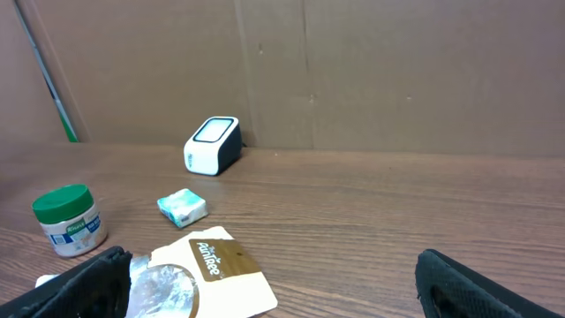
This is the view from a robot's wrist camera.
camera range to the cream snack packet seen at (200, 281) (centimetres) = 29
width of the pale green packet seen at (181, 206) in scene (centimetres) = 6
